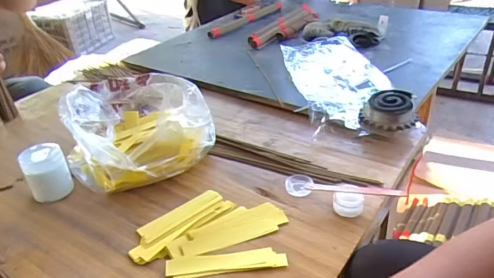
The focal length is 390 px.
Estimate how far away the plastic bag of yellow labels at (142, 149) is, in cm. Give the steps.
Edges: (67, 156), (214, 125)
Physical size ≈ 24.0 cm
Apparent size = √((214 − 67)² + (156 − 125)²) = 150 px
Distance from the camera = focal length × physical size ÷ apparent size = 390 × 24.0 ÷ 150 = 62.4 cm
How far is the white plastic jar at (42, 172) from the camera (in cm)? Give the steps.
Edges: (35, 144), (57, 200)
Physical size ≈ 8.5 cm
Apparent size = √((57 − 35)² + (200 − 144)²) = 60 px
Distance from the camera = focal length × physical size ÷ apparent size = 390 × 8.5 ÷ 60 = 55.2 cm
